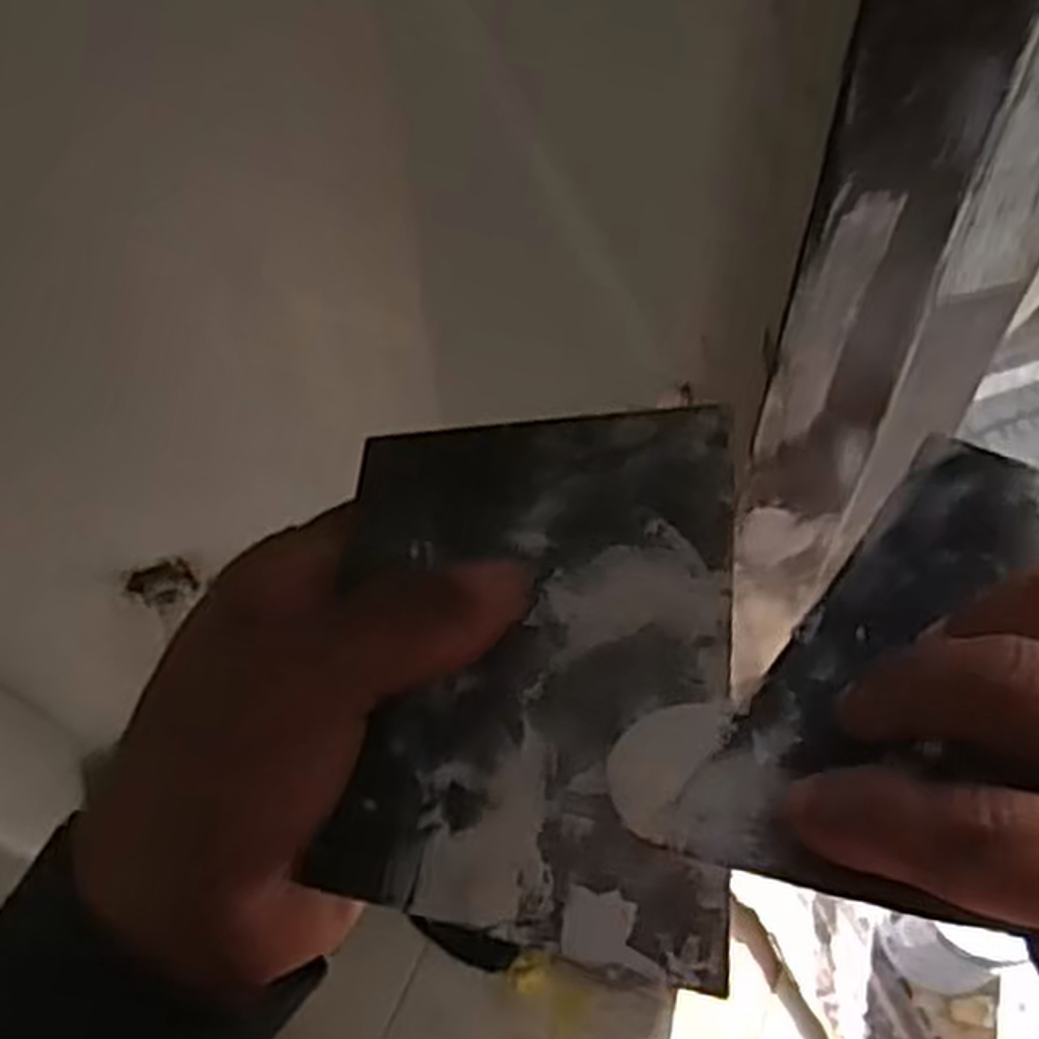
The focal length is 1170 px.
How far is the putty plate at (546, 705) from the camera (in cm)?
28.6
